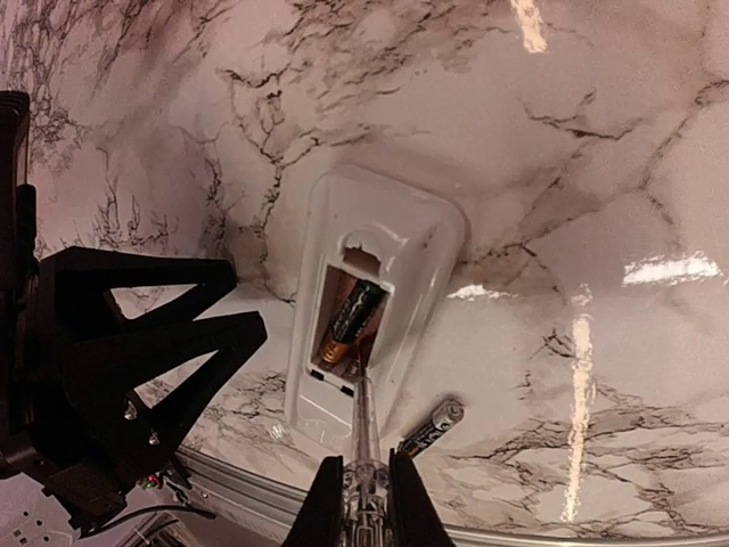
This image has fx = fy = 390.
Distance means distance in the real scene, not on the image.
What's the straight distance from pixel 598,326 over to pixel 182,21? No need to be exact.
Around 20 centimeters.
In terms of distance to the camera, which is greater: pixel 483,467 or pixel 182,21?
Pixel 483,467.
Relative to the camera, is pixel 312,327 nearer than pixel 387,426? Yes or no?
Yes.
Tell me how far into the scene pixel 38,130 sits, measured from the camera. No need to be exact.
Around 24 centimeters.
